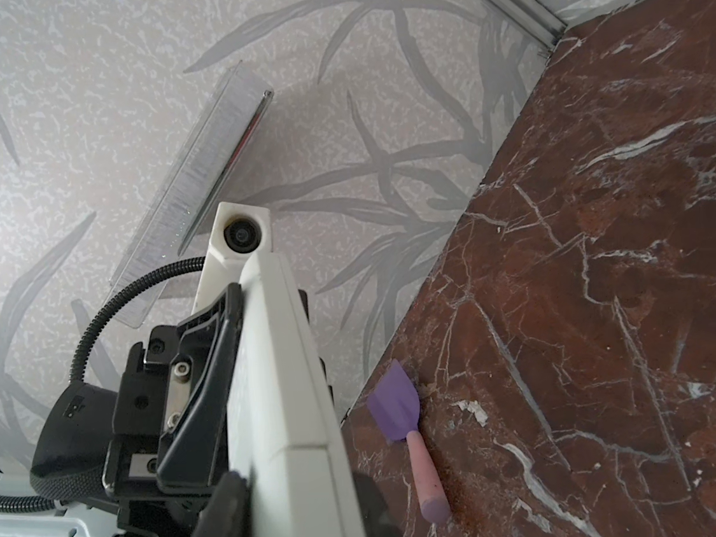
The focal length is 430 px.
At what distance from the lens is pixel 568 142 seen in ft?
1.746

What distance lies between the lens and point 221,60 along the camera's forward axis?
59.8 cm

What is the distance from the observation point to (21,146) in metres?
0.545

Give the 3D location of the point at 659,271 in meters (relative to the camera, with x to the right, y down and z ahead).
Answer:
(0.225, 0.001, 0.369)

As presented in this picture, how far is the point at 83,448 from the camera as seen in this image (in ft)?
0.750

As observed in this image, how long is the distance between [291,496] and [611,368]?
13.98 inches

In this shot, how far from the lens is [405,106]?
2.253 feet

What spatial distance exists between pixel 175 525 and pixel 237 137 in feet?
1.308

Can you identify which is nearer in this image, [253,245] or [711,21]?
[253,245]

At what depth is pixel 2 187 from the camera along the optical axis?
0.548m

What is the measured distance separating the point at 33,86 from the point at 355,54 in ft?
1.540

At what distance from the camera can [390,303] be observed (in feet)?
2.452

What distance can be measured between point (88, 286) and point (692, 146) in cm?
72.7

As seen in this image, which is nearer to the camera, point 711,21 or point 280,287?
point 280,287

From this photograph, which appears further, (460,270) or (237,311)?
(460,270)

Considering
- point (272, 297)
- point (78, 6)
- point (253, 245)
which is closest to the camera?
point (272, 297)

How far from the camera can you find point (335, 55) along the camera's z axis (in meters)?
0.641

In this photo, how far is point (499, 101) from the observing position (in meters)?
0.726

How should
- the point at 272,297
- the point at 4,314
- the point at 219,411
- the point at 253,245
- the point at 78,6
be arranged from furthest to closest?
the point at 4,314 → the point at 78,6 → the point at 253,245 → the point at 219,411 → the point at 272,297

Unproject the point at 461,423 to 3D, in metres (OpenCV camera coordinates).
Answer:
(0.100, 0.147, 0.468)

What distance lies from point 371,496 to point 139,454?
0.138m

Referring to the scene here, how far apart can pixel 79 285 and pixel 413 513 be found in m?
0.540

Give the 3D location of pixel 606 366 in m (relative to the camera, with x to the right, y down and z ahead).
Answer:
(0.186, 0.070, 0.370)
